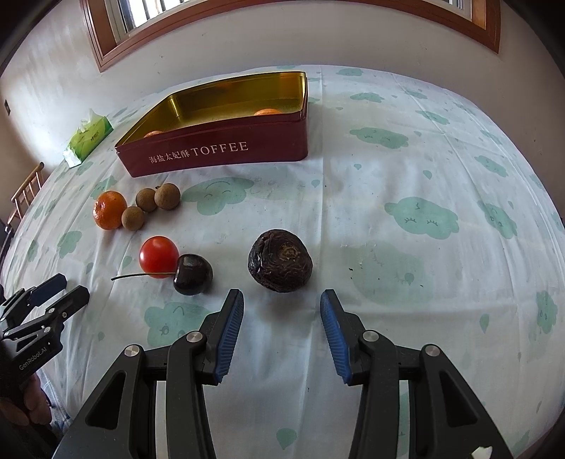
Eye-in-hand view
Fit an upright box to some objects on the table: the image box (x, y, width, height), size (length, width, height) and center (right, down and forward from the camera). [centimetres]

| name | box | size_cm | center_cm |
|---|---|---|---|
| dark brown dried fruit | [248, 229, 65, 64] | [3.3, 3.3, 2.7] | [0.1, 2.2, 12.7] |
| dark cherry | [173, 254, 40, 42] | [2.5, 2.2, 2.0] | [-5.6, 3.1, 13.1] |

